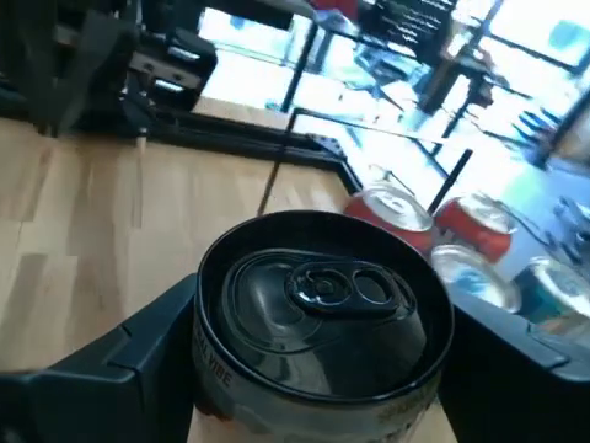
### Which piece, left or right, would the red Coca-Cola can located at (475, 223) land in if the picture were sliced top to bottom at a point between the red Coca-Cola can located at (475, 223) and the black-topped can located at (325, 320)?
Right.

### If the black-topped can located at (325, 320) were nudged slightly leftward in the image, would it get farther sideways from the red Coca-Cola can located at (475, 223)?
Yes.

